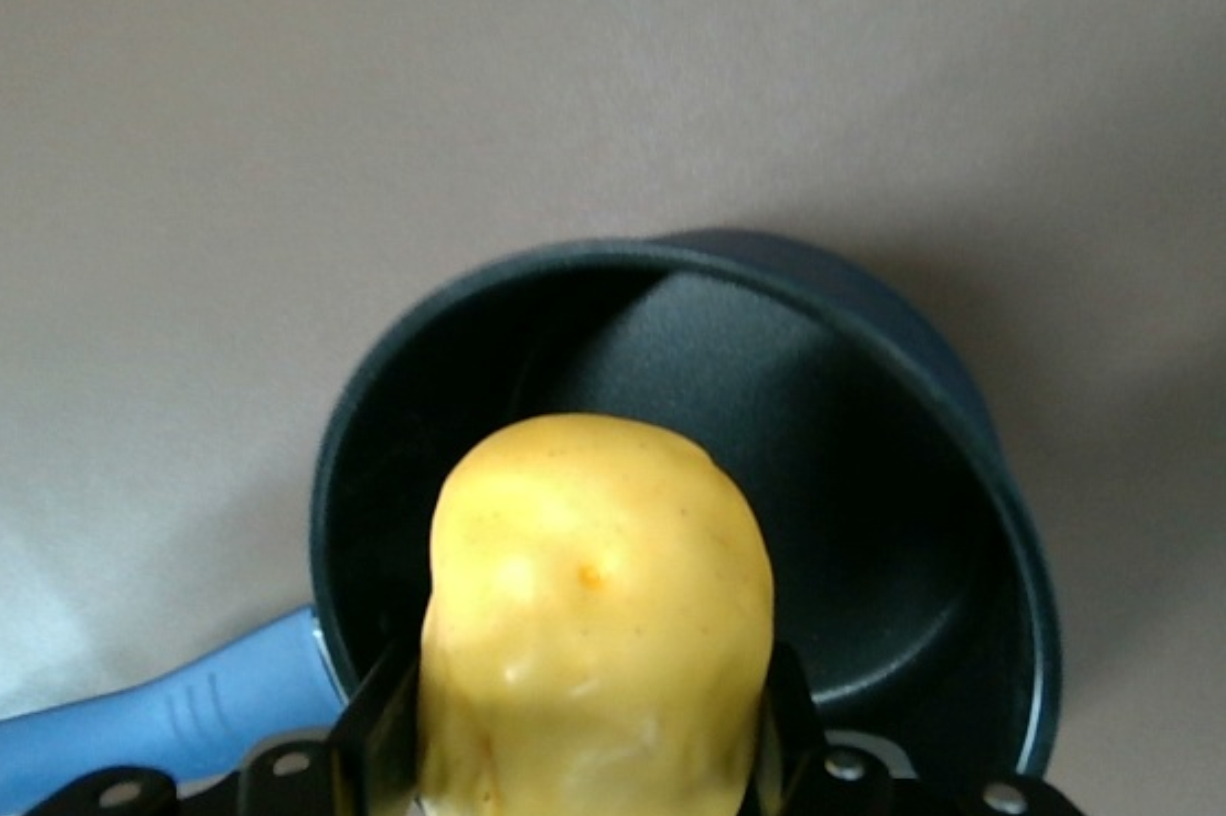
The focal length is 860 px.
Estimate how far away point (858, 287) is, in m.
0.212
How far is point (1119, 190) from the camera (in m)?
0.209
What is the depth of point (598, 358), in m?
0.262
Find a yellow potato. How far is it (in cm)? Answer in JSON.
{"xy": [596, 627], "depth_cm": 13.4}
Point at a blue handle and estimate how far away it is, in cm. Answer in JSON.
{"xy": [190, 722], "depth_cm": 22.9}
